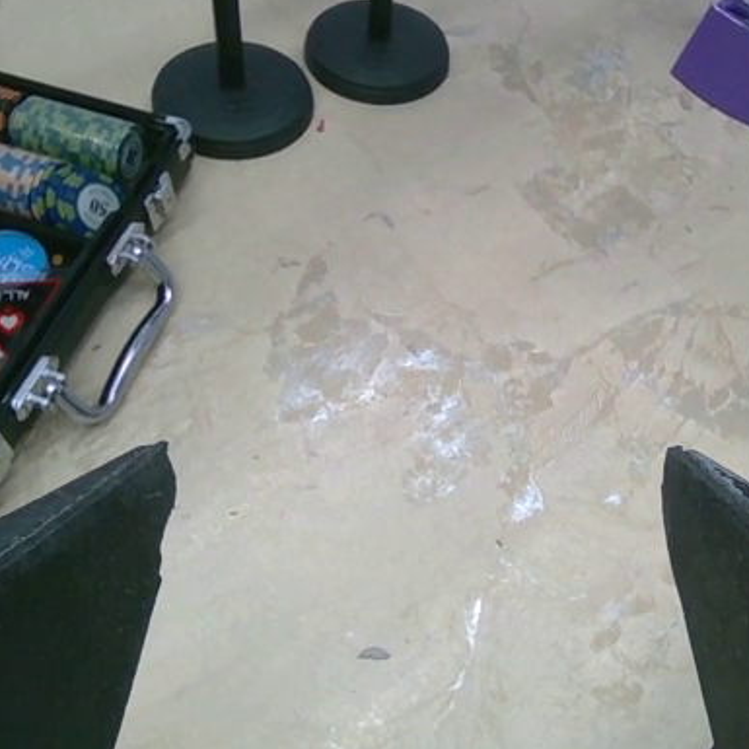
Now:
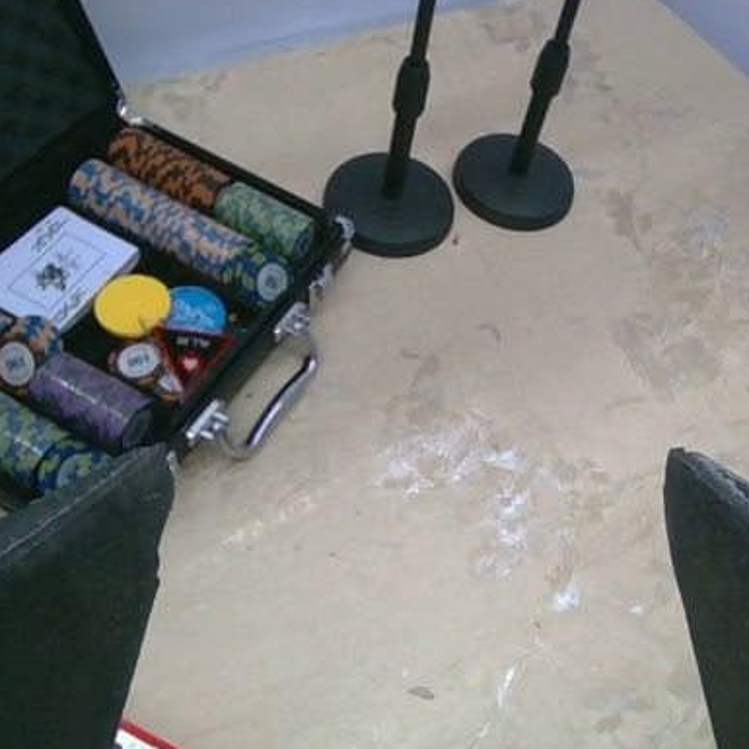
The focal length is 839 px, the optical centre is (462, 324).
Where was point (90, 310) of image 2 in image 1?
out of view
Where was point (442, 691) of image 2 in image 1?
[399, 646]
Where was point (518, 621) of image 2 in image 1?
[475, 543]
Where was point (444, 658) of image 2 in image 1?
[394, 606]
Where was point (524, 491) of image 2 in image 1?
[454, 391]
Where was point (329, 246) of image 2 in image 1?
[162, 152]
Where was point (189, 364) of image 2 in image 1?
[8, 323]
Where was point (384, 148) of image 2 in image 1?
[213, 33]
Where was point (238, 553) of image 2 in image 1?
hidden
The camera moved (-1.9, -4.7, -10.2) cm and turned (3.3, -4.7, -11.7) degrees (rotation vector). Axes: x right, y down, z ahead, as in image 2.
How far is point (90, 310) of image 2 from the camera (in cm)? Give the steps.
Match in image 1: out of view, so can't triangulate
Depth ~ 57.1 cm
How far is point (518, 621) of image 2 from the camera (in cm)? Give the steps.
Match in image 1: (475, 543)
Lens distortion: small
With the camera's turn undone = (475, 543) rotated by (-3.3, 4.7, 11.7) degrees = (494, 601)
Parallax in x = 494 - 518 = -24 px
Pixels from centre = 494 - 462 = 32 px
Depth = (focal length * move right - pixels from centre * move ahead) / parallax = (839 * (-1.9) - 32 * (-10.2)) / (-24) = (-1594.1 - (-326.4)) / (-24) = -1267.7 / (-24) = 52.8 cm
